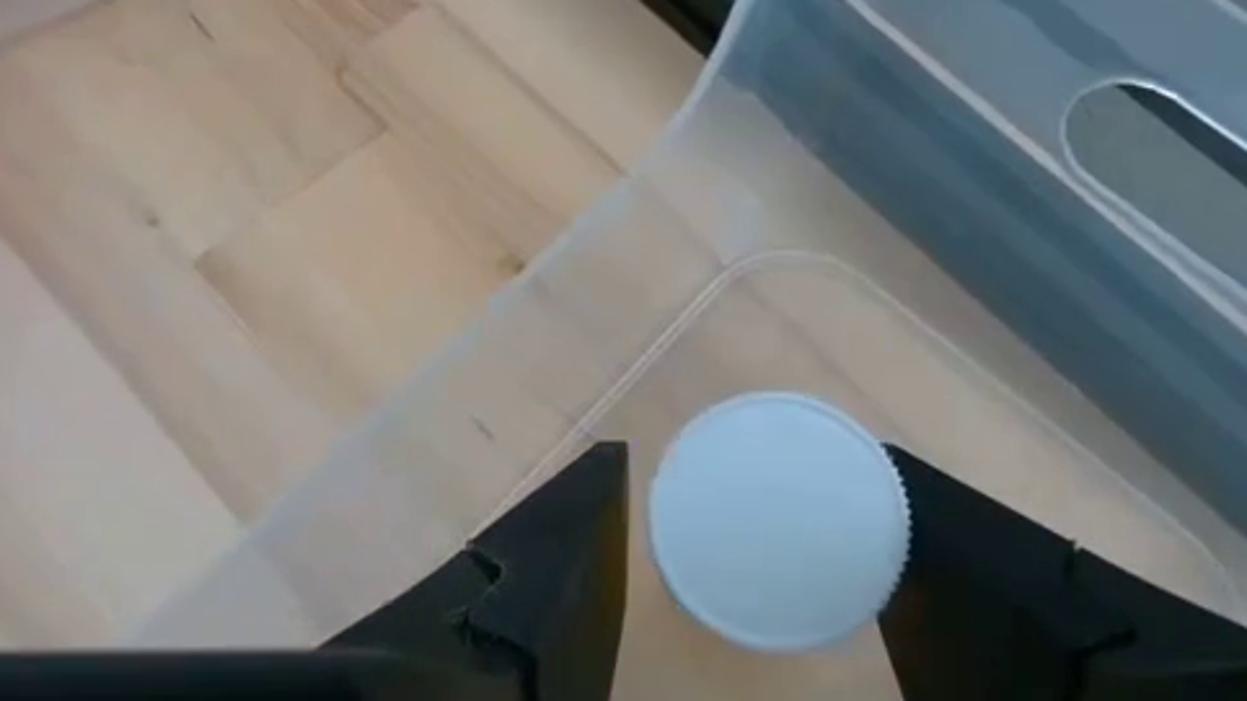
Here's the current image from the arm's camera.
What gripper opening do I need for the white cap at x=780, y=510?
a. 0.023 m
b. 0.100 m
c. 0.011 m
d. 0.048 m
a.

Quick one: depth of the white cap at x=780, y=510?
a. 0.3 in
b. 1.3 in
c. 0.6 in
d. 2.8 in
d.

